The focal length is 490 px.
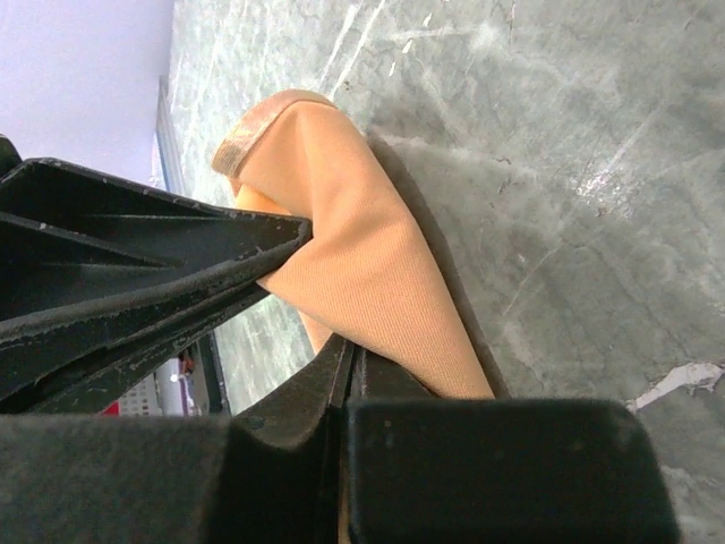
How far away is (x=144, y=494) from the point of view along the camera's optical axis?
0.101 feet

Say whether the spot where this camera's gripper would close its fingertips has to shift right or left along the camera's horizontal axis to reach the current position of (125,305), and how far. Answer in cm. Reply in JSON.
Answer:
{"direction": "left", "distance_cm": 5.4}

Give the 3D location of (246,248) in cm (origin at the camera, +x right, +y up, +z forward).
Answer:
(-3.0, 0.6, 12.9)

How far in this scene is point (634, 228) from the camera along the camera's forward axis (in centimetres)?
8.2

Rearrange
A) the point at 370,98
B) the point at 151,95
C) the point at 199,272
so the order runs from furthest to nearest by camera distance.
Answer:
the point at 151,95 → the point at 370,98 → the point at 199,272

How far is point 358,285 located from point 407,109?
0.056 m

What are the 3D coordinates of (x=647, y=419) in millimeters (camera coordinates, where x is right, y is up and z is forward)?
(49, -25, 82)

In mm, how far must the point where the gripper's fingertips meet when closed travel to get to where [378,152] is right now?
56

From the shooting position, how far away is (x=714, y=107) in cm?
7.0

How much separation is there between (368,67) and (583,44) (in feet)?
0.274

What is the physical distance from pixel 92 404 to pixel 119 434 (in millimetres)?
103

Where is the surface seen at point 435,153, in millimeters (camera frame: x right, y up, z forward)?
(20, 31, 130)

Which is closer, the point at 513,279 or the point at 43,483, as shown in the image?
the point at 43,483

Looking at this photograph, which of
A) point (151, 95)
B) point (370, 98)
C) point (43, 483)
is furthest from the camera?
point (151, 95)

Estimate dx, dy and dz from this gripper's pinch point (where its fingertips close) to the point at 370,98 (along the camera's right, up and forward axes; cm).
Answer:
(0.3, 7.4, 0.9)

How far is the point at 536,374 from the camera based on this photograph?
10.4cm

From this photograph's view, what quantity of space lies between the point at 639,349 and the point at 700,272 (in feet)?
0.055

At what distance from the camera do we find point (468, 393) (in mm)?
108

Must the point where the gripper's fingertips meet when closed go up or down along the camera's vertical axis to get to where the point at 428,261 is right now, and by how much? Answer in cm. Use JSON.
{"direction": "up", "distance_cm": 2.1}

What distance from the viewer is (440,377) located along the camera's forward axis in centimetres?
10.9

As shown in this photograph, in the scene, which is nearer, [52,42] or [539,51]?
[539,51]

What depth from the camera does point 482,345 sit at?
11.8 cm

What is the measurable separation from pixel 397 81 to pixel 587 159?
73 millimetres

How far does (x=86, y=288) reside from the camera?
0.402 feet

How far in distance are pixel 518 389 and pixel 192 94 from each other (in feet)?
1.352

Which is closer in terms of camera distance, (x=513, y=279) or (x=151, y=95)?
(x=513, y=279)

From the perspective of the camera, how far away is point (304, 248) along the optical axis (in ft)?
0.424
